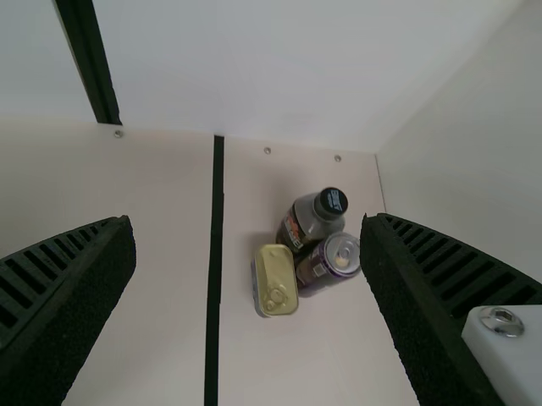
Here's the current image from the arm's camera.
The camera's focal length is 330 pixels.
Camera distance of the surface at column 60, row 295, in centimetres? Approx. 7.4 centimetres
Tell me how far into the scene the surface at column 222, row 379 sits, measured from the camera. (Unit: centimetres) Approx. 44.1 centimetres
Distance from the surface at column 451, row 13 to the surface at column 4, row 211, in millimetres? Approx. 644 millimetres
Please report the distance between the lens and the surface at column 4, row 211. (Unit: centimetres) Approx. 46.2 centimetres
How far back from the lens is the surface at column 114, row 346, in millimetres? Approx. 426 millimetres
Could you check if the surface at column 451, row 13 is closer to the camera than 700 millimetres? Yes
